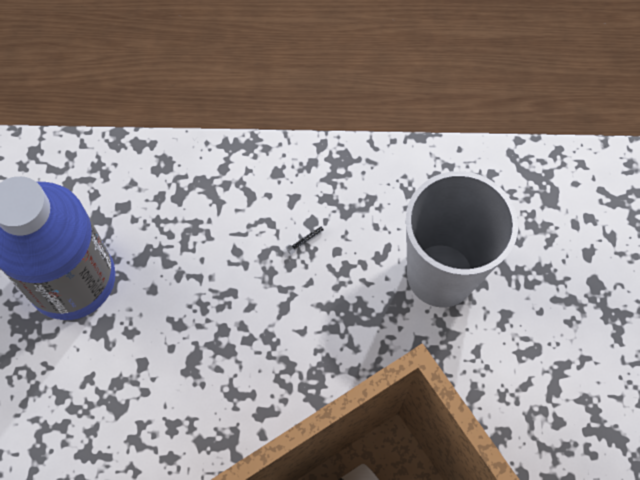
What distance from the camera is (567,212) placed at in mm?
635

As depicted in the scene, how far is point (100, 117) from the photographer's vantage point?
64.43 inches

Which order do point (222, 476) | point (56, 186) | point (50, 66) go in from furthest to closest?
point (50, 66)
point (56, 186)
point (222, 476)

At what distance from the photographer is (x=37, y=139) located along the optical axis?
2.140ft

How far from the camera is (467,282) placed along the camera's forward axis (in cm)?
54.1

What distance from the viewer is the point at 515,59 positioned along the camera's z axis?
1.69 meters

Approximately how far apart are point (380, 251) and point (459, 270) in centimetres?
10.9

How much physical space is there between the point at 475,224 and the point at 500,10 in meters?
1.25

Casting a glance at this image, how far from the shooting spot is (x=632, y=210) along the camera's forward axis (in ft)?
2.09

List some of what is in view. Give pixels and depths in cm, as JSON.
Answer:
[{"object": "bolt", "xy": [303, 240], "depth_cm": 62.0}]

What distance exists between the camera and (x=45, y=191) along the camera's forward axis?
52.4 cm

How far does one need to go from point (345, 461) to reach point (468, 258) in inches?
6.19

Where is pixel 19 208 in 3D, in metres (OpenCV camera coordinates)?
(-0.163, -0.017, 0.498)

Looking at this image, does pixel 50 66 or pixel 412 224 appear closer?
pixel 412 224

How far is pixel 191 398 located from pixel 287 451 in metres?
0.15

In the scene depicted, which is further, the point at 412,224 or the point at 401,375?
the point at 412,224

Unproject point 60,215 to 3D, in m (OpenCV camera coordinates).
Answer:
(-0.147, -0.014, 0.520)

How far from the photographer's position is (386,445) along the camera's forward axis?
1.872 ft
